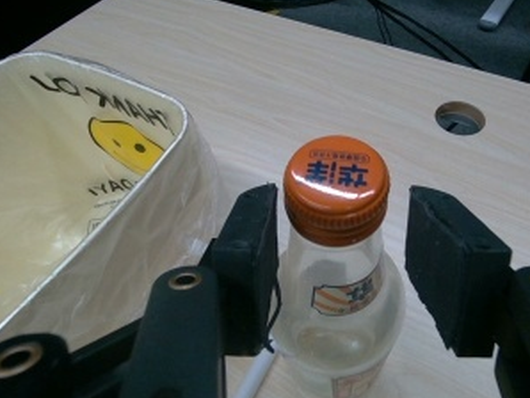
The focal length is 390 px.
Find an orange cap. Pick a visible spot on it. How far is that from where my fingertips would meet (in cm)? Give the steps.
Where the fingertips would meet: at (339, 212), depth ≈ 11.2 cm
Orange cap: at (337, 183), depth ≈ 8.8 cm
Forward = object depth - fingertip depth = 8.8 - 11.2 = -2.4 cm
Right of the fingertips ≈ -0.2 cm
Down from the fingertips ≈ -0.8 cm
Straight-line distance = √(forward² + right² + down²) = √((-2.4)² + (-0.2)² + (-0.8)²) = 2.5 cm
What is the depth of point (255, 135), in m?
0.395
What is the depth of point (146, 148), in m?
0.276
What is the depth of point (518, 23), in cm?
153.2
